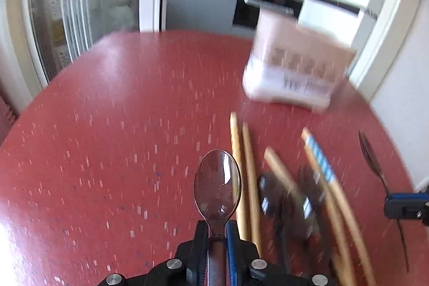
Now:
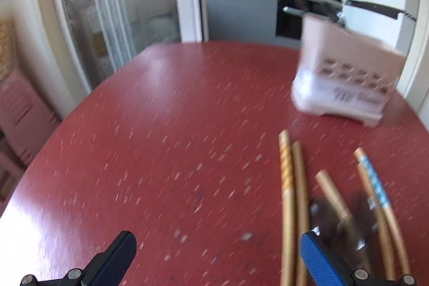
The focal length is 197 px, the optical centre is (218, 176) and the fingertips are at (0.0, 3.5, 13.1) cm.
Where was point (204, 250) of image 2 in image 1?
[165, 223]
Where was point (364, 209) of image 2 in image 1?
[311, 183]
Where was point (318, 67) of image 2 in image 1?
[268, 58]
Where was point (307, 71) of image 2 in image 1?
[258, 61]
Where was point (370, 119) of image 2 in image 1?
[317, 104]
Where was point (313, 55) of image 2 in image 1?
[264, 47]
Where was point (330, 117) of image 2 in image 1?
[278, 101]
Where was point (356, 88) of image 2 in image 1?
[305, 77]
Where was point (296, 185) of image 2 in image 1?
[245, 162]
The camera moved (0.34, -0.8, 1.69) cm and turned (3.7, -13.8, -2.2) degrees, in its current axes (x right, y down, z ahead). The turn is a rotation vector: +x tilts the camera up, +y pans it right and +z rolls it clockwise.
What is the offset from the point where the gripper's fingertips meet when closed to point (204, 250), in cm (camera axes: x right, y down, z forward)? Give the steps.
Same point in image 1: (165, 223)
Lens distortion: too large to triangulate
Estimated depth ≈ 14.7 cm
Right of the camera ≈ -1.1 cm
Down from the camera ≈ 5.8 cm
From the fingertips = (right, down, depth) - fingertips = (-1.1, 5.8, 14.7) - (0.0, 3.5, 13.1) = (-1.1, 2.3, 1.6) cm
If I closed now, would that point be between the fingertips? no
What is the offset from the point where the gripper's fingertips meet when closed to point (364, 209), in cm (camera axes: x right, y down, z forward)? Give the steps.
Same point in image 1: (311, 183)
Lens distortion: too large to triangulate
Estimated depth ≈ 15.5 cm
Right of the camera ≈ 14.7 cm
Down from the camera ≈ 3.3 cm
From the fingertips = (right, down, depth) - fingertips = (14.7, 3.3, 15.5) - (0.0, 3.5, 13.1) = (14.7, -0.2, 2.4) cm
If I closed now, would that point be between the fingertips? no
